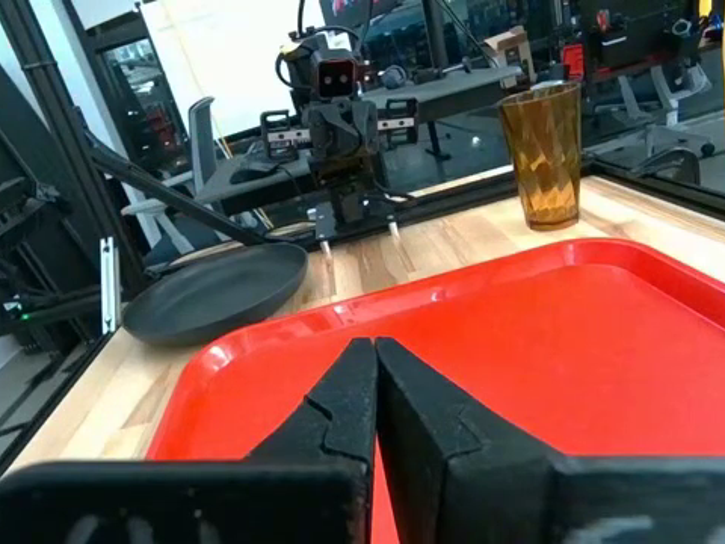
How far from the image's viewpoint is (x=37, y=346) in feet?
8.86

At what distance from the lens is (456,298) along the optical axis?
509 millimetres

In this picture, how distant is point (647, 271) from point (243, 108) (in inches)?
113.72

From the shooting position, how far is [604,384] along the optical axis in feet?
1.13

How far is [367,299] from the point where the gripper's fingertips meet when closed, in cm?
40.3

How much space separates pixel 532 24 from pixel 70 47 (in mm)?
2977

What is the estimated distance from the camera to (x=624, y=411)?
0.32 metres

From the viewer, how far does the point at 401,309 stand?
50.9 cm

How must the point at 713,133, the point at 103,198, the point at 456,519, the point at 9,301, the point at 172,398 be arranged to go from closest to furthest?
the point at 456,519
the point at 172,398
the point at 103,198
the point at 9,301
the point at 713,133

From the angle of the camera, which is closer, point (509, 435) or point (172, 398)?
point (509, 435)

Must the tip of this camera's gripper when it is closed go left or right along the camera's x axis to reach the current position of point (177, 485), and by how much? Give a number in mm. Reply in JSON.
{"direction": "left", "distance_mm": 16}

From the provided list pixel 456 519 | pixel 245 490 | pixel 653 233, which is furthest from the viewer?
pixel 653 233

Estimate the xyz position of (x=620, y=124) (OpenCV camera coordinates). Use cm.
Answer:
(178.3, -102.5, 351.9)

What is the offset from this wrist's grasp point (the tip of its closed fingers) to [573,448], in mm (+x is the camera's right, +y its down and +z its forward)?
(123, 87, 192)

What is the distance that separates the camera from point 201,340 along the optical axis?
537 millimetres

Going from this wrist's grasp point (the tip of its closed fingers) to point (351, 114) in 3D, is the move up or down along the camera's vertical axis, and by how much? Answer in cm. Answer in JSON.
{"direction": "up", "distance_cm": 20.1}

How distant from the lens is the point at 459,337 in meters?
0.44

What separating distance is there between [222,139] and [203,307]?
257.9 centimetres

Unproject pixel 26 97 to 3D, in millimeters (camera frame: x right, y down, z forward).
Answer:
(-2132, -1107, 2943)

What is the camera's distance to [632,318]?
407 millimetres

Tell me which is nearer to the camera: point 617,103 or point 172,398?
point 172,398

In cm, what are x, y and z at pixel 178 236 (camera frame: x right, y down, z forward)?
(-77.7, -15.0, 201.9)

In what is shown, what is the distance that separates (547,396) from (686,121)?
4.00m

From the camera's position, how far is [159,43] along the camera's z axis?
2808 mm

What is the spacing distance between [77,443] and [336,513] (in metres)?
0.49

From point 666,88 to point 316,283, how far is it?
3.56 m

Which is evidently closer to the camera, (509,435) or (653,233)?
(509,435)
